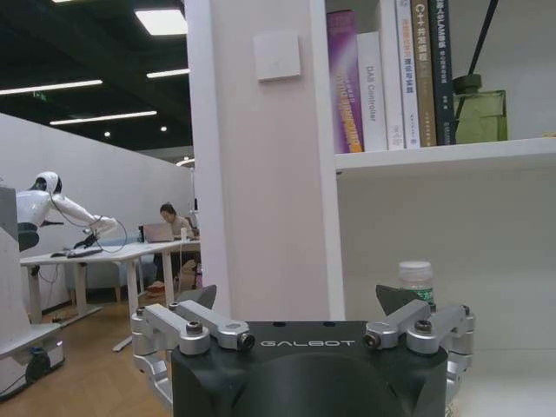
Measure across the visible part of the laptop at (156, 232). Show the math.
True size ≈ 33.5 cm
Opposite edges: (144, 234), (171, 231)
Apparent size = √((171 − 144)² + (234 − 231)²) = 27 px
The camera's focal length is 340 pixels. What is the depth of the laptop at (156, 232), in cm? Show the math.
Depth = focal length × true size / apparent size = 340 × 33.5 / 27 = 421.9 cm
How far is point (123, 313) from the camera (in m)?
3.496
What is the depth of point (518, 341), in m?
0.614
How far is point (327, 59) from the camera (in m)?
0.408
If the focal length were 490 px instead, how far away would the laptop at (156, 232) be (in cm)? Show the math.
Depth = focal length × true size / apparent size = 490 × 33.5 / 27 = 608.0 cm
